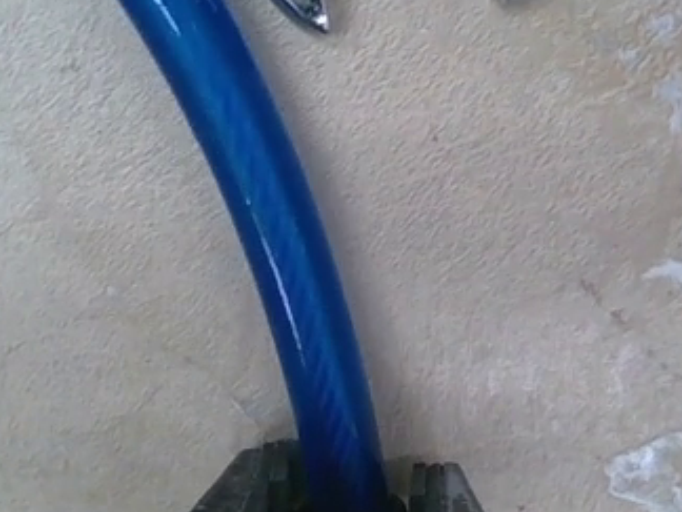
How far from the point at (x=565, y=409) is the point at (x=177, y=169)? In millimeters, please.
Around 75mm.

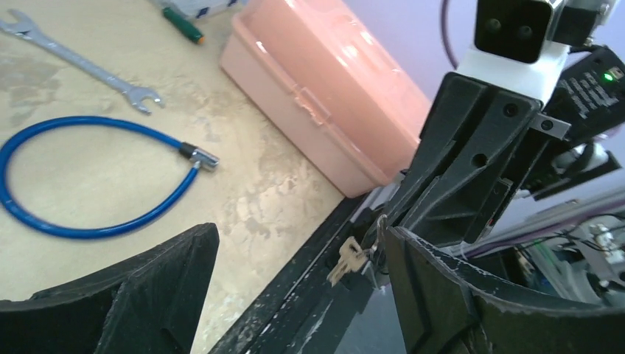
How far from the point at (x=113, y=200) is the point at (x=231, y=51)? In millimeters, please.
Around 342mm.

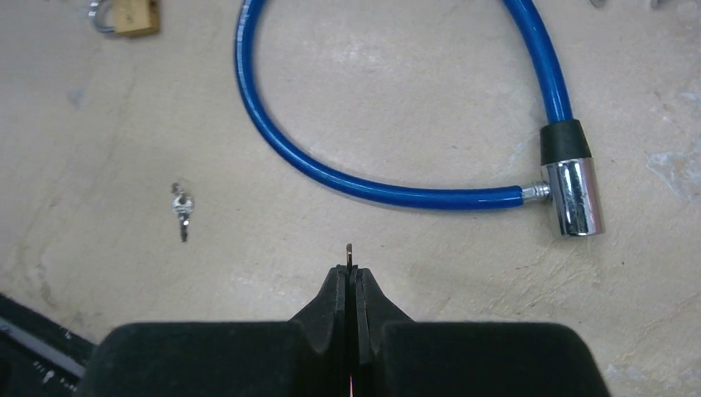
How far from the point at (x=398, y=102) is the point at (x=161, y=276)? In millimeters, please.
Around 211mm.

